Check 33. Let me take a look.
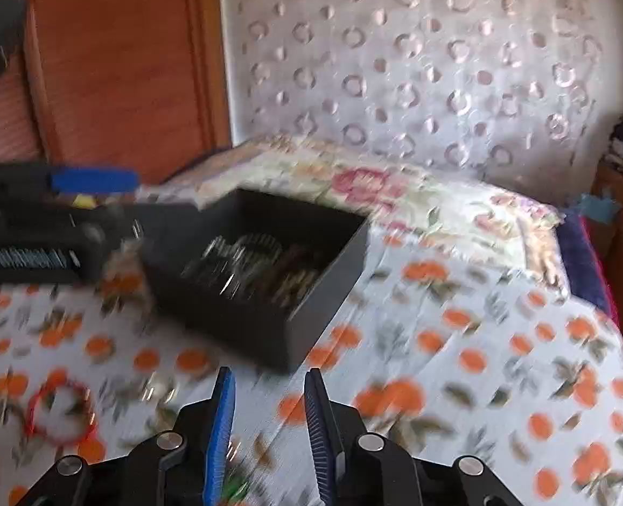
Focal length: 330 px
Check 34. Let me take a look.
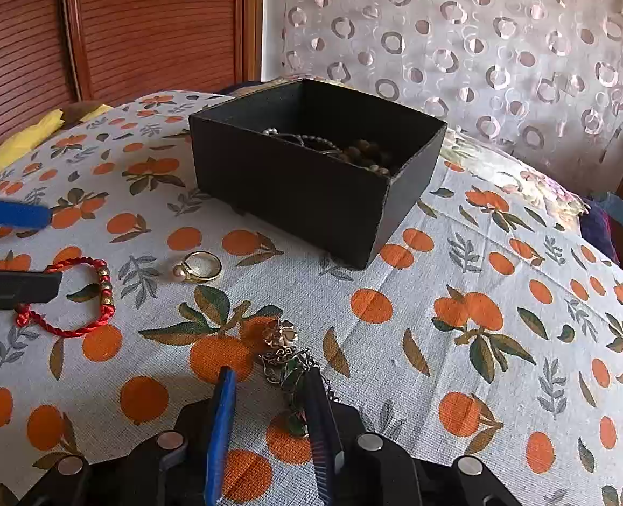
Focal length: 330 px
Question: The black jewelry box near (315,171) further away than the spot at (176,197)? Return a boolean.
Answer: false

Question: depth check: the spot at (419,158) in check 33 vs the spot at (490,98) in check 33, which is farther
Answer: spot at (419,158) in check 33

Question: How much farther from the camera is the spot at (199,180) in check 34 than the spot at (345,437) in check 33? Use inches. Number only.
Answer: 5.2

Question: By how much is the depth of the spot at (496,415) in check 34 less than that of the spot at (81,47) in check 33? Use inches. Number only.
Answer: 21.1

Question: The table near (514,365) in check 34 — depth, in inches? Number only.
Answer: 5.6

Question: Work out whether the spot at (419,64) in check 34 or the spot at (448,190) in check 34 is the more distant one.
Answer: spot at (419,64) in check 34

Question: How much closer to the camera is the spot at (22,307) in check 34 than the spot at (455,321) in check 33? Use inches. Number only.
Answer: 4.5

